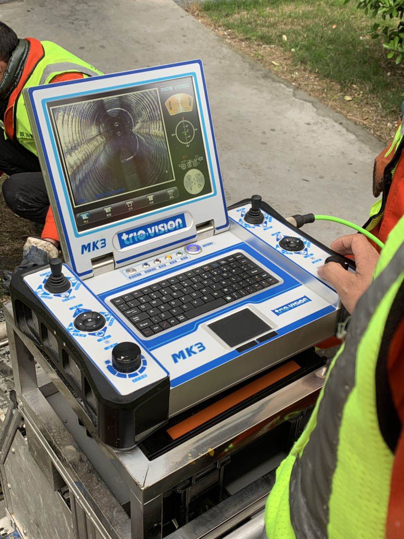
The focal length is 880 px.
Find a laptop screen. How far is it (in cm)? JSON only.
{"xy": [131, 150], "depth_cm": 160.6}
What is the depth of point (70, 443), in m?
1.645
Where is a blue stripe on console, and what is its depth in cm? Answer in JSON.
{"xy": [236, 353], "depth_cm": 146.7}
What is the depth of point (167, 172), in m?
1.662
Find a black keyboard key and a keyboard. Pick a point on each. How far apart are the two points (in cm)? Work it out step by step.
Black keyboard key: at (204, 308), depth ≈ 155.1 cm
Keyboard: at (192, 293), depth ≈ 158.4 cm
Offset across the image ≈ 3.4 cm
Depth offset = 158.4 − 155.1 = 3.3 cm
Distance = √(offset across the image² + depth offset²) = √(3.4² + 3.3²) = 4.7 cm
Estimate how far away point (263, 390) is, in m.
1.549
